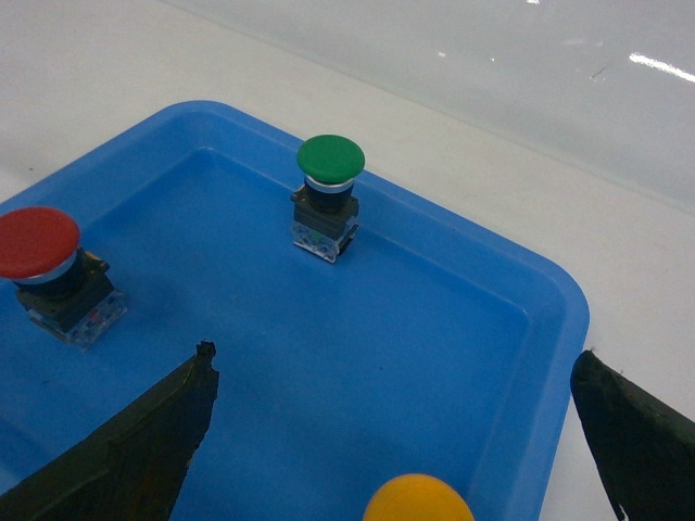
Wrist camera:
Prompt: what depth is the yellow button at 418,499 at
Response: 14.2 cm

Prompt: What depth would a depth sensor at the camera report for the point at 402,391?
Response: 24.4 cm

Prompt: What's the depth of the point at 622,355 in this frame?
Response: 27.5 cm

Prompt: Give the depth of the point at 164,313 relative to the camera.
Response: 25.6 cm

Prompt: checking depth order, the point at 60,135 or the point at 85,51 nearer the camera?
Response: the point at 60,135

